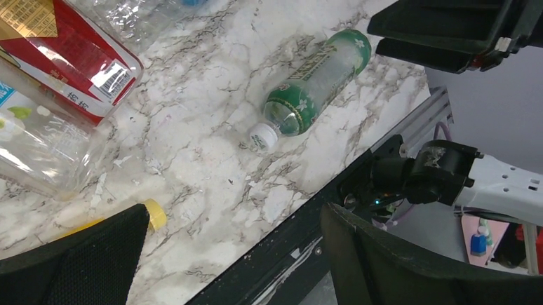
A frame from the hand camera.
**Seen from the camera, which direction should I sweep my arm to get from the marble over to the green bottle near (300, 98): right or left?**
Right

**Of the green bottle near (300, 98) or the marble, which would a right-moving sweep hit last?**
The green bottle

**Ranking the objects by how close they appear to the image's bottom edge, closest first, does the marble rank above the green bottle near (300, 98)?**
Yes

